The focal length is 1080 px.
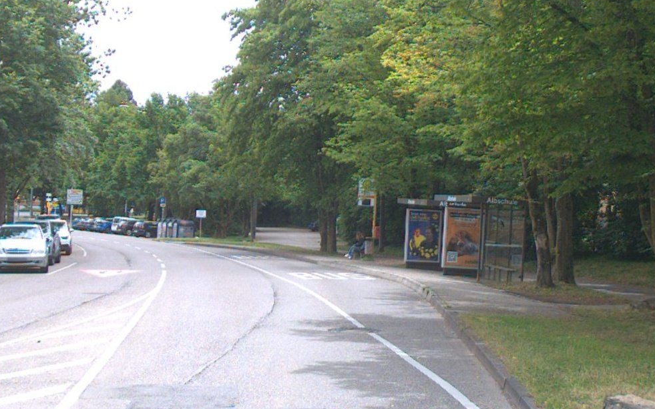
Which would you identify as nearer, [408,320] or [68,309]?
[408,320]

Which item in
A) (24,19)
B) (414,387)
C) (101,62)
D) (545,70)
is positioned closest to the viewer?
(414,387)

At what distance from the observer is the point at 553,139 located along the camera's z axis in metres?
20.4

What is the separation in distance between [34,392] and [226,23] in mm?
46911

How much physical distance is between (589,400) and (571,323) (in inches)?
381

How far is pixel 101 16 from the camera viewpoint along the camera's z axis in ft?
156

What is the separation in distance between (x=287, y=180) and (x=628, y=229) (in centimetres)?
2416

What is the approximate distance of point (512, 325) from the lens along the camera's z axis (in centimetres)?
1599

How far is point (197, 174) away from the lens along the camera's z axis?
237 feet

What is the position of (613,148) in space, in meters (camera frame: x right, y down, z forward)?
(4.86, -0.90, 18.31)

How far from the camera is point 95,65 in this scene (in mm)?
48385

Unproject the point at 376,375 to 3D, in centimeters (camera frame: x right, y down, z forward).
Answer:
(51, 170, 1117)

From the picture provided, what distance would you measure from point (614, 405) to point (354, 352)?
234 inches

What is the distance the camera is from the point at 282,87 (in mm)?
54403

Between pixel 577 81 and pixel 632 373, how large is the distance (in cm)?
974

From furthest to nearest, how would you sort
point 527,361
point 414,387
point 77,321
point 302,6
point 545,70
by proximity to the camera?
point 302,6, point 545,70, point 77,321, point 527,361, point 414,387

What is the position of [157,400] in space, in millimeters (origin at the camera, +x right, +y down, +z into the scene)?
(-1468, 1611, 9272)

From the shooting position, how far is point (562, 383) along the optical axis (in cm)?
953

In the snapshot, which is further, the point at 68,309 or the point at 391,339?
the point at 68,309

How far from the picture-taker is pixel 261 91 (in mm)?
55394

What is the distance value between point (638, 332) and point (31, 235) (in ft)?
75.0

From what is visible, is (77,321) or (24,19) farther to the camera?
(24,19)

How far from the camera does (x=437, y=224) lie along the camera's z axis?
40.0m
